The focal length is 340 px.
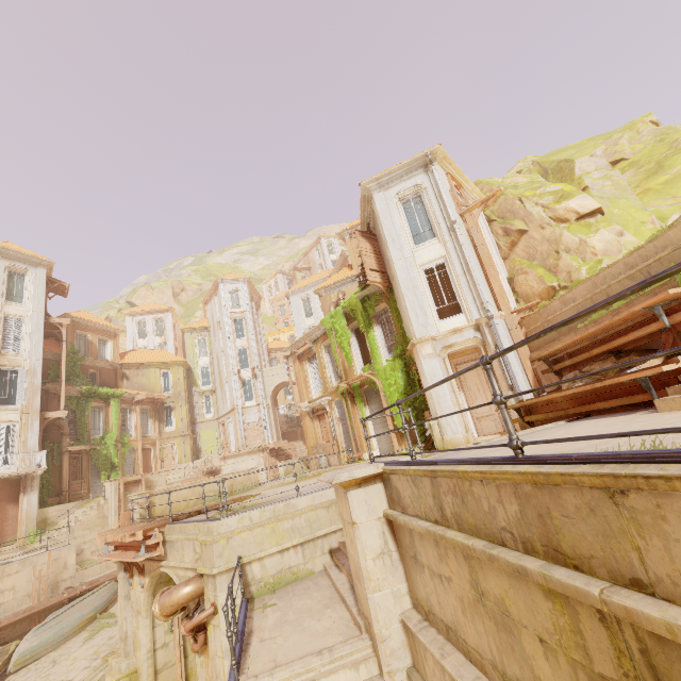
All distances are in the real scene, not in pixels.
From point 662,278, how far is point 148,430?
40928 millimetres

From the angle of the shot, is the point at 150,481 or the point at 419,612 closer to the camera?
the point at 419,612

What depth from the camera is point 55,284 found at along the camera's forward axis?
2812 centimetres

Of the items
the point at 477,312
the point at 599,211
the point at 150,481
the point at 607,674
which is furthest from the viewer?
the point at 150,481

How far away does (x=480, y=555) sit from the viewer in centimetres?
310

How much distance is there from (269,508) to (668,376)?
371 inches

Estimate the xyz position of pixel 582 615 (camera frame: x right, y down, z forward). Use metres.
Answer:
(1.62, 1.84, 2.27)

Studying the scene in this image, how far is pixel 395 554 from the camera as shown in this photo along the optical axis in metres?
5.50

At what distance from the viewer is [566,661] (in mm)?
2463

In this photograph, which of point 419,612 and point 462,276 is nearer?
point 419,612

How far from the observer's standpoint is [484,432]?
50.5 feet

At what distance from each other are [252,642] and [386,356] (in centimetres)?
1412

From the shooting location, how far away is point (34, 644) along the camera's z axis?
1415 centimetres

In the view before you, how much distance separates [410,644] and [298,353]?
67.2 ft

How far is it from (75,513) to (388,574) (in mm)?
27948

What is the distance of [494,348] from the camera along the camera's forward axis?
43.3ft

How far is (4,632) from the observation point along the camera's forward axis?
1534cm

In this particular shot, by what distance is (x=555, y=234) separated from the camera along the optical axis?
1608 cm

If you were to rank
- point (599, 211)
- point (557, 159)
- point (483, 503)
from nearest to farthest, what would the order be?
point (483, 503) → point (599, 211) → point (557, 159)

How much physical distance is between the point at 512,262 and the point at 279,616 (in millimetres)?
18480

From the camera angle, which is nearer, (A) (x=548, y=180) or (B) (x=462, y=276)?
(B) (x=462, y=276)

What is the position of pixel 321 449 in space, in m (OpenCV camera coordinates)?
(-1.22, 7.16, 22.36)

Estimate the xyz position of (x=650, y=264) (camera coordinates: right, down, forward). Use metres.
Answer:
(8.92, -2.19, 9.80)
